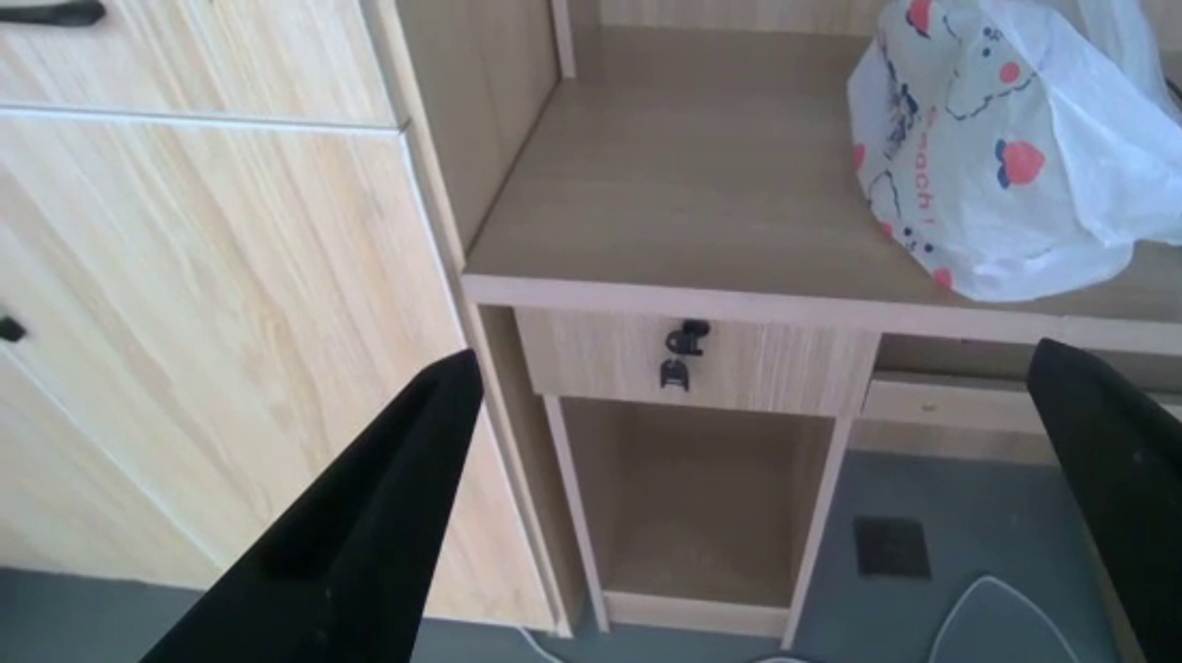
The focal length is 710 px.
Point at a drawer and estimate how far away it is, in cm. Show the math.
Location: (775, 367)
Edges: (525, 350), (870, 375)
Span in the image = sqrt((870 - 525)**2 + (375 - 350)**2) = 346 px
Actual span ~ 28.4 cm
Distance = focal length * actual span / span in the image = 710 * 28.4 / 346 = 58.3 cm
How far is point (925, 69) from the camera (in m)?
0.46
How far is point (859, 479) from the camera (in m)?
1.18
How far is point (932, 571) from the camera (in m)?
1.08
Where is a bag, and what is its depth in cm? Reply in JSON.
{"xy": [1032, 164], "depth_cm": 40.9}
